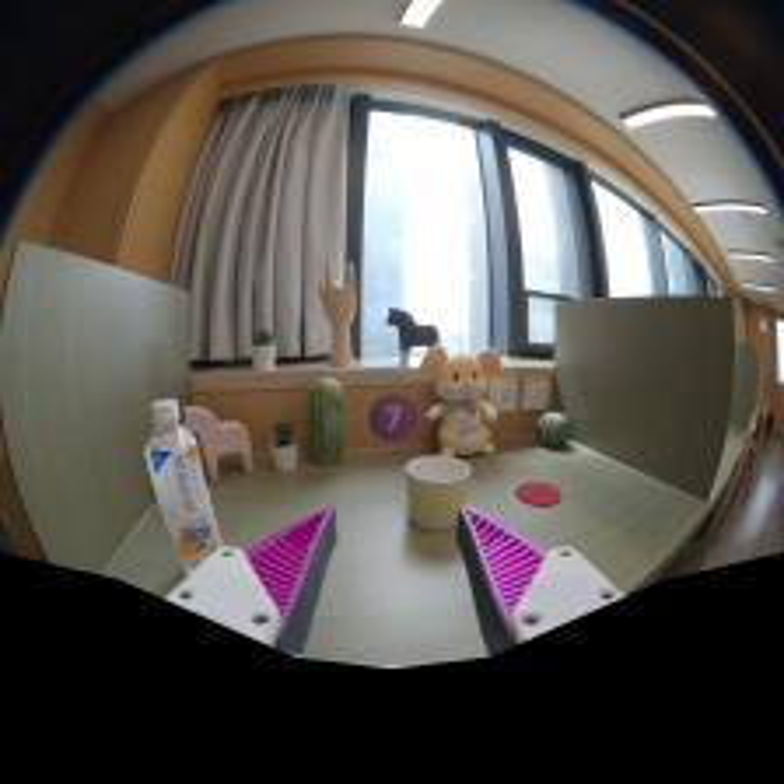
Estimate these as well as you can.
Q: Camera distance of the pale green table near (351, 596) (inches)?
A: That's 11.0 in.
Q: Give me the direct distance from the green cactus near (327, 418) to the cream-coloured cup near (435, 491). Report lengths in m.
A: Somewhere around 0.308 m.
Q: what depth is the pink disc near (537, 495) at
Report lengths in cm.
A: Somewhere near 48.9 cm.
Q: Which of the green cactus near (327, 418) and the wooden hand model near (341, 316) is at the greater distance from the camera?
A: I think the wooden hand model.
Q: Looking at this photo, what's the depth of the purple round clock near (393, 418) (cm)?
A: The purple round clock near (393, 418) sits about 74.5 cm away.
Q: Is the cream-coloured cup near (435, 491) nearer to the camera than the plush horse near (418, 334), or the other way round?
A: The cream-coloured cup, it seems.
